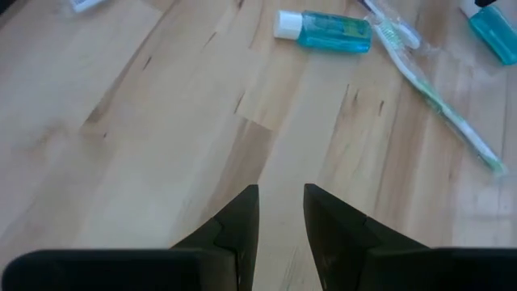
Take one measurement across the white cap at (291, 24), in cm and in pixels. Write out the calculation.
True span ≈ 2.3 cm
Edges: (274, 23), (301, 26)
Apparent span = √((301 - 274)² + (26 - 23)²) = 27 px
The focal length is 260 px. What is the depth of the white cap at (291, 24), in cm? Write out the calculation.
Distance from the camera = focal length · true span / apparent span = 260 · 2.3 / 27 = 22.1 cm
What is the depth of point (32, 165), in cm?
17.0
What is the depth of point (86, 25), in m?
0.20
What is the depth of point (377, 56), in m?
0.26
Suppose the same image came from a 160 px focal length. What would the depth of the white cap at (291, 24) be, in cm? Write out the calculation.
Distance from the camera = focal length · true span / apparent span = 160 · 2.3 / 27 = 13.6 cm
